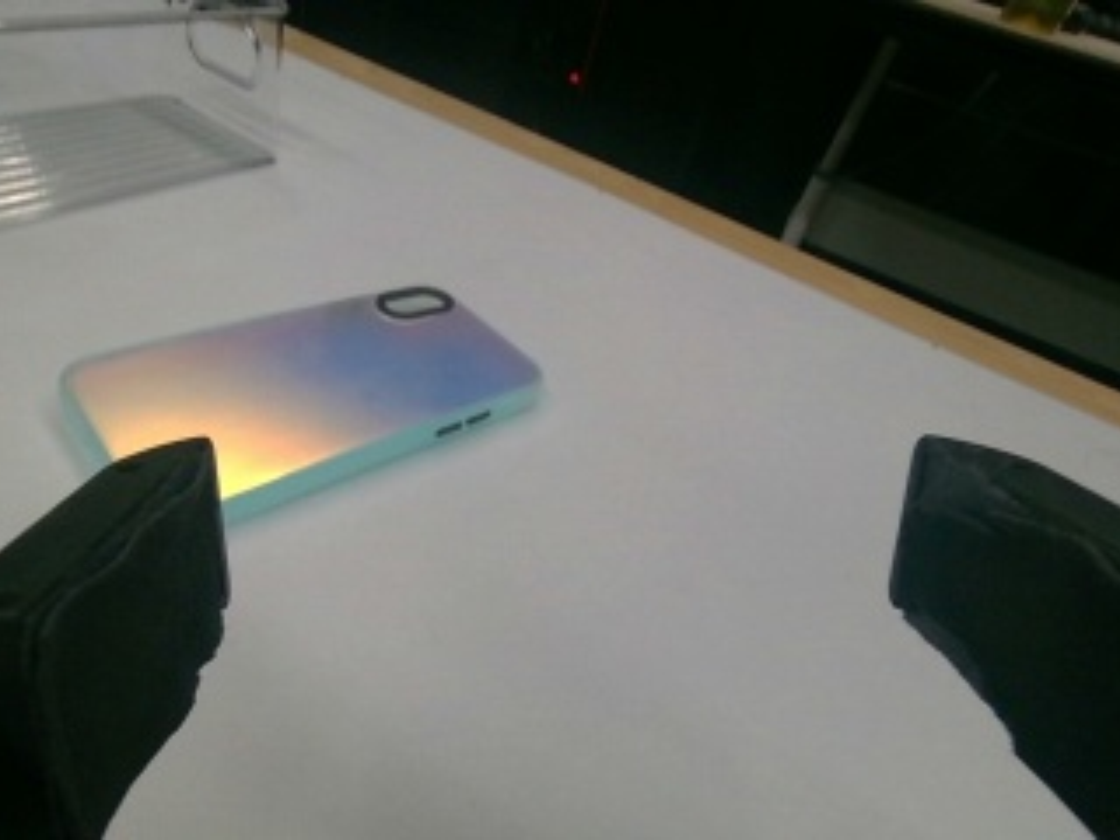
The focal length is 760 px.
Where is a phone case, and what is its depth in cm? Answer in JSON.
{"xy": [327, 386], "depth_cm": 25.0}
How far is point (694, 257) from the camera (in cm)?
40.7
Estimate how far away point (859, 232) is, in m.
1.592
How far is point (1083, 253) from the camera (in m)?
1.447
